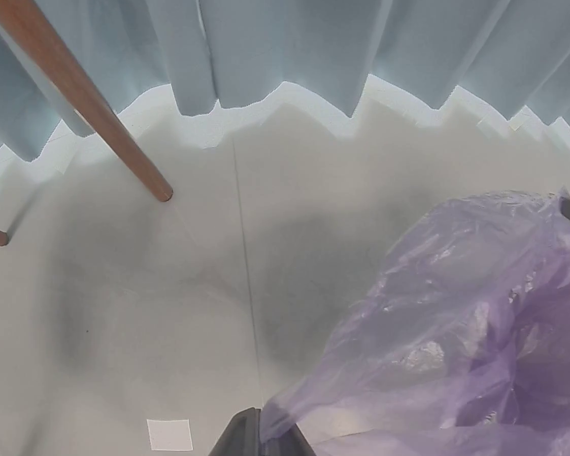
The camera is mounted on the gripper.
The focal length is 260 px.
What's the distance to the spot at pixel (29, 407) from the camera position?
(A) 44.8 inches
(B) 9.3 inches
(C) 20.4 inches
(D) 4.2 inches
(B) 9.3 inches
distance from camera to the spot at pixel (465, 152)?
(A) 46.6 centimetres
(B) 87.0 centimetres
(A) 46.6 centimetres
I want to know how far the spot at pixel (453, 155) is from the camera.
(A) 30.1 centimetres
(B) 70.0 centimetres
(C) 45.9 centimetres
(C) 45.9 centimetres
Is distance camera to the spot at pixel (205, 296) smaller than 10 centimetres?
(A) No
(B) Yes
(A) No
